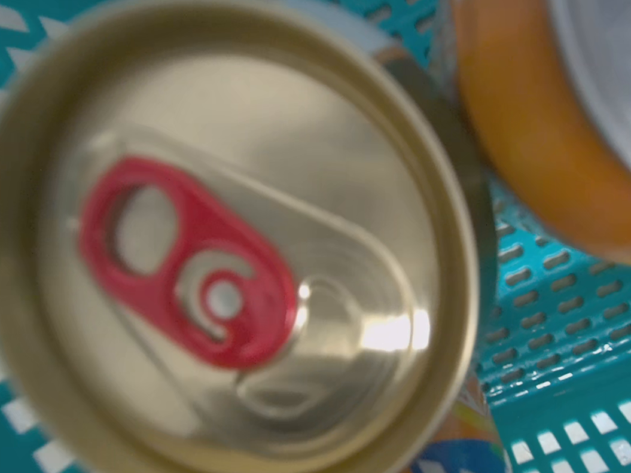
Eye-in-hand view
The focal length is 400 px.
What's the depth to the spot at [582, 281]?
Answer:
5.4 inches
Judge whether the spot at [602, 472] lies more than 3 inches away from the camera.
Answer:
yes
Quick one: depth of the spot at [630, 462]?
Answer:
4.5 inches
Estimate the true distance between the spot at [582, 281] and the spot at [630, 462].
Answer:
2.4 inches
